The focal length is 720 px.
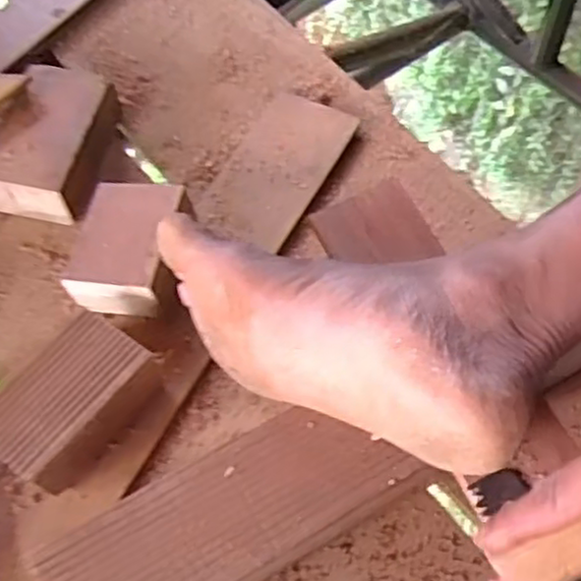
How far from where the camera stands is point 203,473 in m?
0.397

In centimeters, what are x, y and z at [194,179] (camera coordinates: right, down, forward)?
(-7.8, -9.0, 59.9)

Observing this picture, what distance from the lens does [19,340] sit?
53.4 centimetres

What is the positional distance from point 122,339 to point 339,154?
0.242 m

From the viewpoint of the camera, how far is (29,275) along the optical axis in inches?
21.97

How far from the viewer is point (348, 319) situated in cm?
36.7

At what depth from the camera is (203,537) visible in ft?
1.244

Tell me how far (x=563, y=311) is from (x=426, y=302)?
2.77 inches

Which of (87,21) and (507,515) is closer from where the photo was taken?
(507,515)

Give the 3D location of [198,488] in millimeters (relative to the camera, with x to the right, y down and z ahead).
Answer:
(-50, 108, 392)

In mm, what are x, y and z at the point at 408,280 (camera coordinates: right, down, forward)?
(62, -5, 375)

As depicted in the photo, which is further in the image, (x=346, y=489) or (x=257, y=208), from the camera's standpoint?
(x=257, y=208)

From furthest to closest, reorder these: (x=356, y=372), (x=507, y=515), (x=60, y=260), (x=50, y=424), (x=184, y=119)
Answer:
(x=184, y=119), (x=60, y=260), (x=50, y=424), (x=356, y=372), (x=507, y=515)

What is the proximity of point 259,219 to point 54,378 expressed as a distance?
0.198m

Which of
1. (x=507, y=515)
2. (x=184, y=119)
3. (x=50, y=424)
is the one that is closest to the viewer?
(x=507, y=515)

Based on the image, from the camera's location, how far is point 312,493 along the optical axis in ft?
1.282

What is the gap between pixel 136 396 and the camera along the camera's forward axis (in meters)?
0.502

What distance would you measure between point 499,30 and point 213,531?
134.5 centimetres

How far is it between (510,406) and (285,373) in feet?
0.400

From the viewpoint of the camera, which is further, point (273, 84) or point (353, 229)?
point (273, 84)

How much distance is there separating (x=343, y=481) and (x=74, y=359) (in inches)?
7.61

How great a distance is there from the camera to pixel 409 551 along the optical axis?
45.4cm

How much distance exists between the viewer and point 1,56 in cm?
64.6
